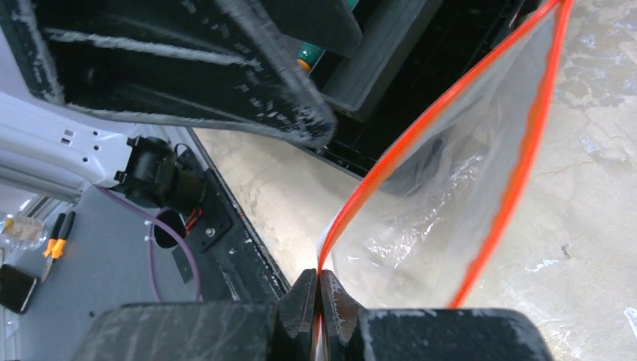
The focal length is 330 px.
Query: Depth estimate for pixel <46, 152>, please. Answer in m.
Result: 0.357 meters
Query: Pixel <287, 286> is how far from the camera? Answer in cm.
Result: 42.7 centimeters
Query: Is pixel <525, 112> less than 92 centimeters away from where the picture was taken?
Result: yes
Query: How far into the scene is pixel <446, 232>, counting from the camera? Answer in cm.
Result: 36.7 centimeters
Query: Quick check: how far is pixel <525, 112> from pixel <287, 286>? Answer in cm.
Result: 35.8 centimeters
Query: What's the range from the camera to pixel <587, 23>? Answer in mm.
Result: 379 millimeters
